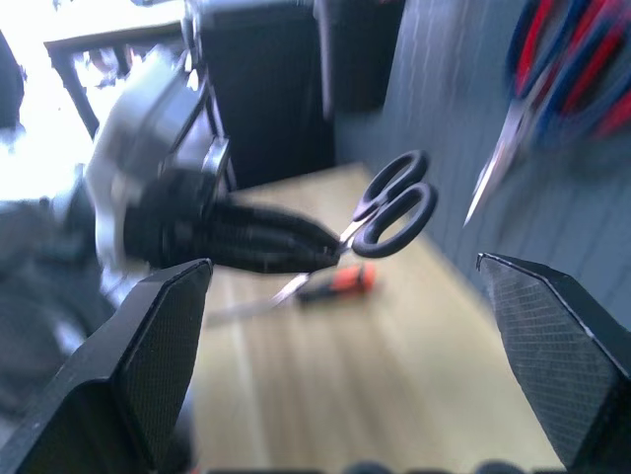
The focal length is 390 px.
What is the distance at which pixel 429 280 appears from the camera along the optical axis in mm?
433

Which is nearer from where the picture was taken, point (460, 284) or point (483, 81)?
point (483, 81)

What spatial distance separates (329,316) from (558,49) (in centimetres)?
29.0

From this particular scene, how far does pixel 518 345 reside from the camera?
0.087 metres

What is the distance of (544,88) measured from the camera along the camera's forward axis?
23.7 cm

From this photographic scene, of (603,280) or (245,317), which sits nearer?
(603,280)

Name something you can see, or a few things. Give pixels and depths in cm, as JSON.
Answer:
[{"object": "slim screwdriver", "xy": [331, 282], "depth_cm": 41.1}]

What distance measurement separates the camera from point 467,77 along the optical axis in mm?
337

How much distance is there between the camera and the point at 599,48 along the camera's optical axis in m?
0.204

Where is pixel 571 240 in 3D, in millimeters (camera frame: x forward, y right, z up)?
(274, 186, -3)

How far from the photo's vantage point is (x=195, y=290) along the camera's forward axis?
3.62 inches

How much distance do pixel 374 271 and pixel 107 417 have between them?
405mm

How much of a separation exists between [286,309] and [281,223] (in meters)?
0.218

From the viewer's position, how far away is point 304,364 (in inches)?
14.15

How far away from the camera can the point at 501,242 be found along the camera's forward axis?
0.346 metres

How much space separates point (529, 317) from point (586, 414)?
2.2cm

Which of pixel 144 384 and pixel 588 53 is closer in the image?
pixel 144 384

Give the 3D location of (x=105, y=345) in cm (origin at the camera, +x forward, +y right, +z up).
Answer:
(6.5, -3.5, -1.8)
